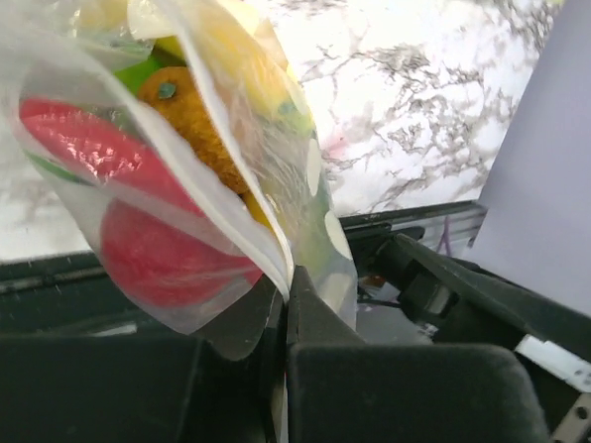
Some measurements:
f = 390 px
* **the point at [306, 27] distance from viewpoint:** 354 millimeters
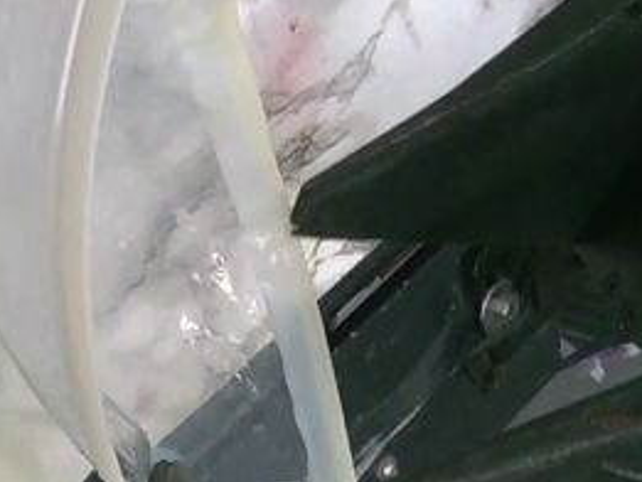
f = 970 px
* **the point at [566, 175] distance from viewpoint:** 240 millimeters
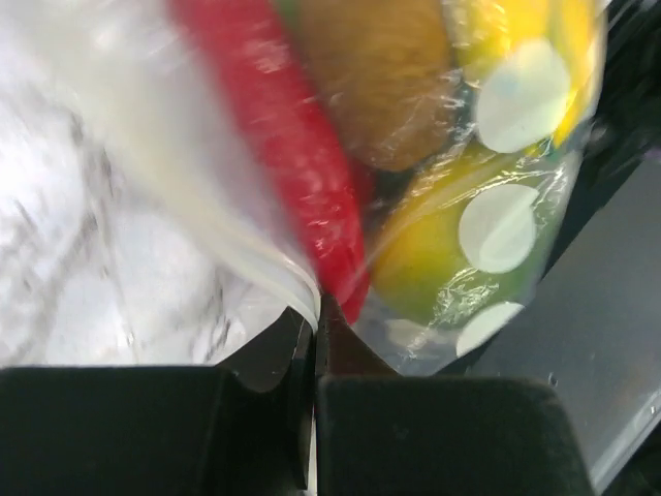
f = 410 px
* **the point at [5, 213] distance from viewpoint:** 191 millimeters
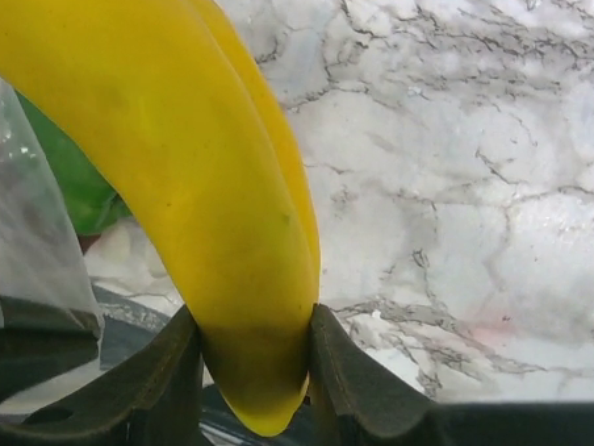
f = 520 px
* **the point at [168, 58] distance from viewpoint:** 95 millimeters
